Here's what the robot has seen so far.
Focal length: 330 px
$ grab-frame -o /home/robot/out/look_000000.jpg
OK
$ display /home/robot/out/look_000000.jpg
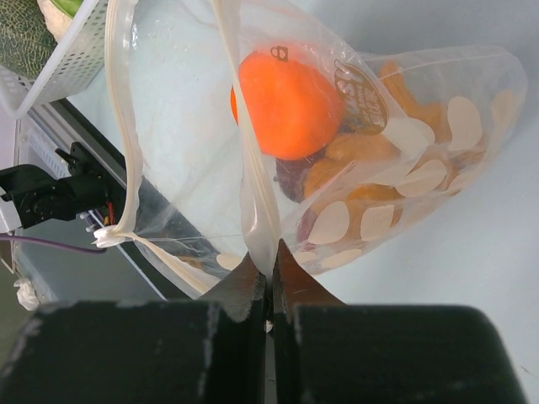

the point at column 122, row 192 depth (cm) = 55.0
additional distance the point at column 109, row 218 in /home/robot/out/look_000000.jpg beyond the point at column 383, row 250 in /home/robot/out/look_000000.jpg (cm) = 23.9
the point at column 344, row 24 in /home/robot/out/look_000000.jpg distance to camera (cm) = 30.9
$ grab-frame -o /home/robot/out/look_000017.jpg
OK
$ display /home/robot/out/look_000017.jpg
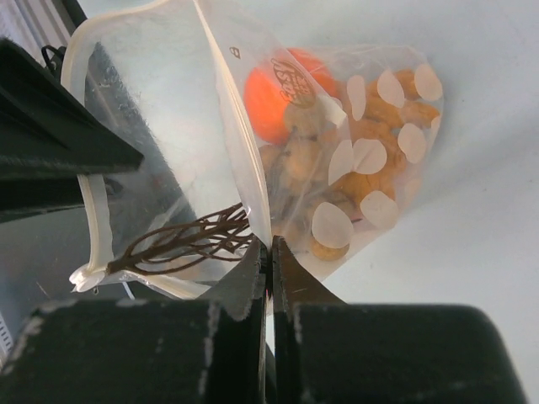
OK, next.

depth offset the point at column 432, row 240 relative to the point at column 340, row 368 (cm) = 28.9
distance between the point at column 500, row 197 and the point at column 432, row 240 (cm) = 7.0
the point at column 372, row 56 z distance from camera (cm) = 30.7
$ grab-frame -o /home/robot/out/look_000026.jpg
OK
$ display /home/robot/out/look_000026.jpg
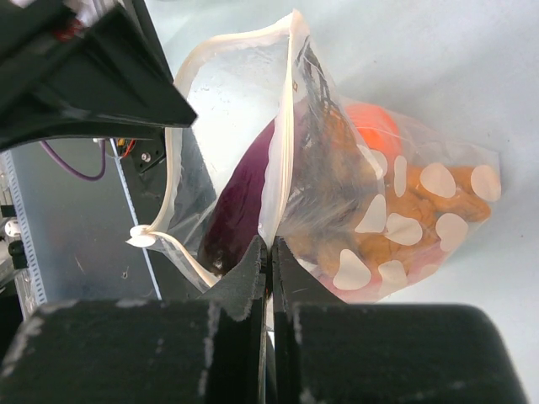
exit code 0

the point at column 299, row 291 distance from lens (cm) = 8.5
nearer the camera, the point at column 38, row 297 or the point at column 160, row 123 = point at column 160, row 123
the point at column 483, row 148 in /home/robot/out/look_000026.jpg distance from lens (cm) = 29.1
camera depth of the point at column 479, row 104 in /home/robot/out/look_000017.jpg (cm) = 29.3
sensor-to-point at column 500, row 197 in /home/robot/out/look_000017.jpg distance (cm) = 29.3
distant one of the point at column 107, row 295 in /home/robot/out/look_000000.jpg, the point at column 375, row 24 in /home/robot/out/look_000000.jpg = point at column 107, row 295 in /home/robot/out/look_000000.jpg
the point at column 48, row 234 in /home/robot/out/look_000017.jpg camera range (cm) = 55.2
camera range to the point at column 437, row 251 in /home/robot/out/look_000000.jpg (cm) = 31.4
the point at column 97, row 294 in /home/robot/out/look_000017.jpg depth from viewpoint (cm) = 51.1
